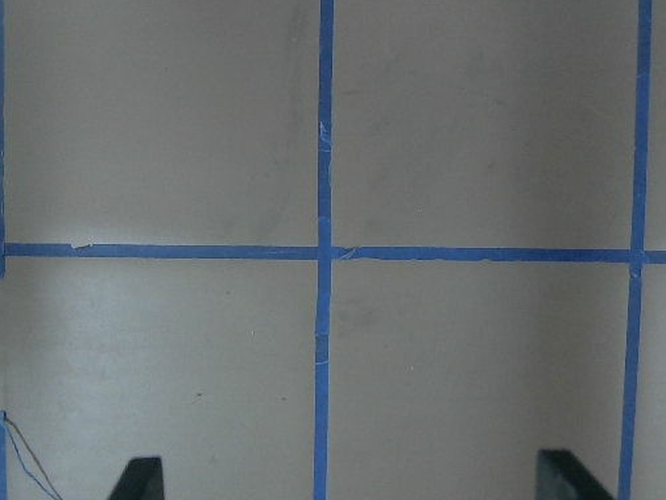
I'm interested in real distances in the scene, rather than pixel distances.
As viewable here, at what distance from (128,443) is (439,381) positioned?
0.803ft

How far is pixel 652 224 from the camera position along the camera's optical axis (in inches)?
18.91

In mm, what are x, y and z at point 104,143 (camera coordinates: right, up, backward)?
(-171, 80, -451)

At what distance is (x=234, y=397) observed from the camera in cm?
46.9

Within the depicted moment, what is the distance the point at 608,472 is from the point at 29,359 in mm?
457

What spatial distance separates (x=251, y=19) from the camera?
0.45 m

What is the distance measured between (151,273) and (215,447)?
0.14 metres

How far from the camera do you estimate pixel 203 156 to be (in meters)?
0.46

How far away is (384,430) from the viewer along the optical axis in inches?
18.82

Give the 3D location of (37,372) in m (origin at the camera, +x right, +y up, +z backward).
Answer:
(-0.226, -0.094, -0.459)

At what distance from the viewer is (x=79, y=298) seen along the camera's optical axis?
0.46 m

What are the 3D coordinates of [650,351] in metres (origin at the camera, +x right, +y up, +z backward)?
(0.245, -0.078, -0.487)

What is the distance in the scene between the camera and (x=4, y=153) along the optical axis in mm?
447

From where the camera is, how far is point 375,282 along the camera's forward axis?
1.543ft

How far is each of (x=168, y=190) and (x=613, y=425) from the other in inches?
15.29

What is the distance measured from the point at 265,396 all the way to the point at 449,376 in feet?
0.47

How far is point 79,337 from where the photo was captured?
459mm

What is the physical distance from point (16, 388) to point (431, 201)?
1.142 ft

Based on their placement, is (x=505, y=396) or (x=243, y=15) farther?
(x=505, y=396)
